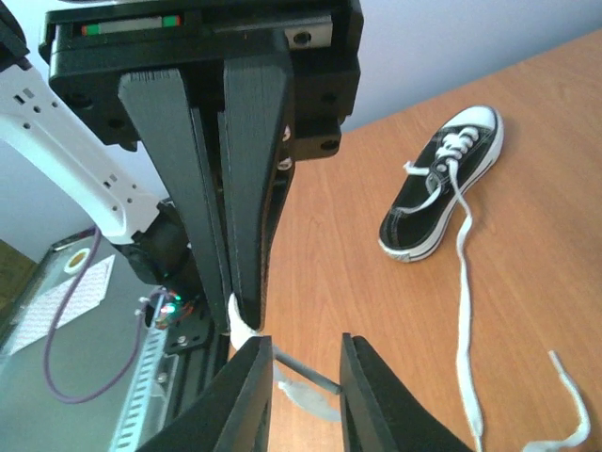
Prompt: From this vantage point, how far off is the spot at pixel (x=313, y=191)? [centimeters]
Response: 59 centimeters.

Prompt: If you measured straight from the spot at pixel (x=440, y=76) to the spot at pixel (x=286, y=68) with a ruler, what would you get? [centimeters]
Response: 64 centimeters.

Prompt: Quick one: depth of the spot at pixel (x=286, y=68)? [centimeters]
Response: 11 centimeters.

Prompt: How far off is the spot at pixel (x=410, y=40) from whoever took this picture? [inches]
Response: 24 inches.

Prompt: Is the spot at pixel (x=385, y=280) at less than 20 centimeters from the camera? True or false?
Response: False.

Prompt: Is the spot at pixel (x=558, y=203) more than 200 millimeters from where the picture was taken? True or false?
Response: True.

